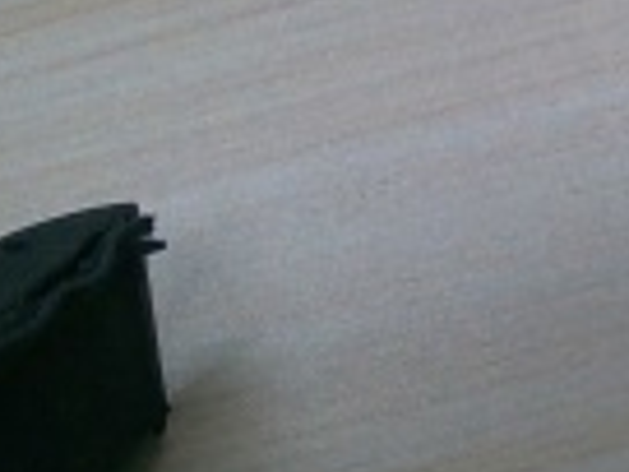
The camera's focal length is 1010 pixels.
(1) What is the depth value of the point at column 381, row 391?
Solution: 10.1 centimeters.
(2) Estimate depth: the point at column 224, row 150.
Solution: 11.6 centimeters.
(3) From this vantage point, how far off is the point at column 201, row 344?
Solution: 10.7 centimeters.
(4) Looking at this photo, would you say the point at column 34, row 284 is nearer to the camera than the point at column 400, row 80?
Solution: Yes.
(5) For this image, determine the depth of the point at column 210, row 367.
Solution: 10.5 centimeters.
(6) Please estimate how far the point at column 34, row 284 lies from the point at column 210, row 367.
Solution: 3.0 centimeters.
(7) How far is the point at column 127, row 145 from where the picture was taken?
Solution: 11.9 centimeters.
